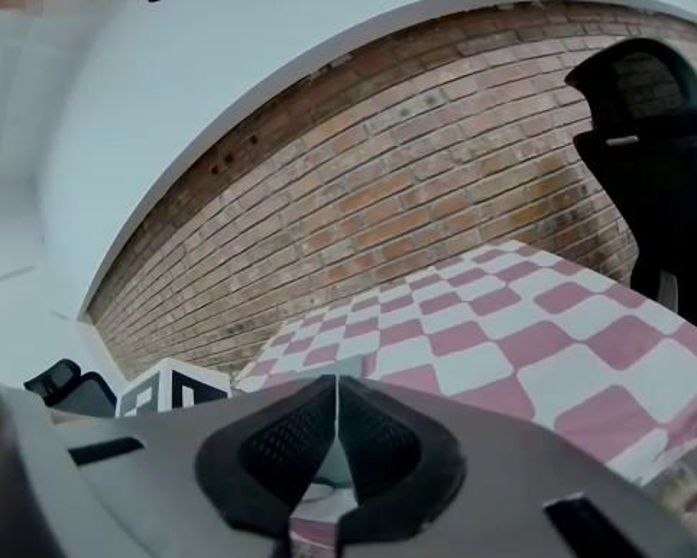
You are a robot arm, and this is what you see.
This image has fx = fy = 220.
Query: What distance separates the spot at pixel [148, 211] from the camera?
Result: about 70.4 centimetres
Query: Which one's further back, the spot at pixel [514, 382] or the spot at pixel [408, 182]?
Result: the spot at pixel [408, 182]
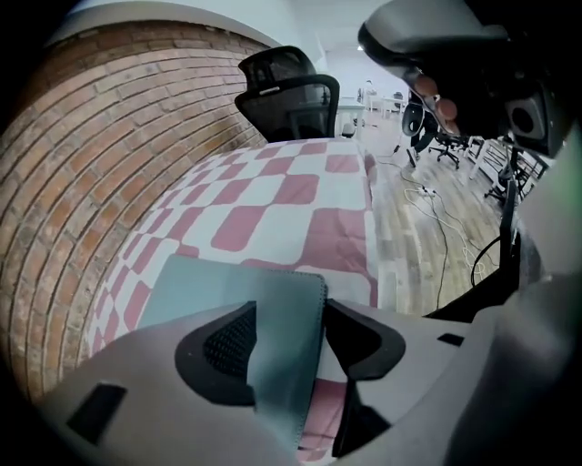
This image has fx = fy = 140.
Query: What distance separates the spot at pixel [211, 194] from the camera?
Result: about 27.0 centimetres
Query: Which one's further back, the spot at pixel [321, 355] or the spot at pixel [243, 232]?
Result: the spot at pixel [243, 232]
